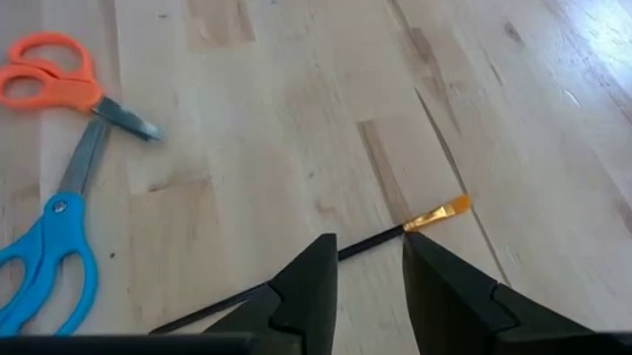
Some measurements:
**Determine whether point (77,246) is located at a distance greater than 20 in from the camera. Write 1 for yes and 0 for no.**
0

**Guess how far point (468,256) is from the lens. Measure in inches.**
7.9 in

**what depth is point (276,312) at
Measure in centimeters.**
6.4 cm

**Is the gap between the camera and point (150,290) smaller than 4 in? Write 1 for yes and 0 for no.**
0

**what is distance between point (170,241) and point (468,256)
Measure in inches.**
6.0 in

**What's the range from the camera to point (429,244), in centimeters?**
9.5 cm

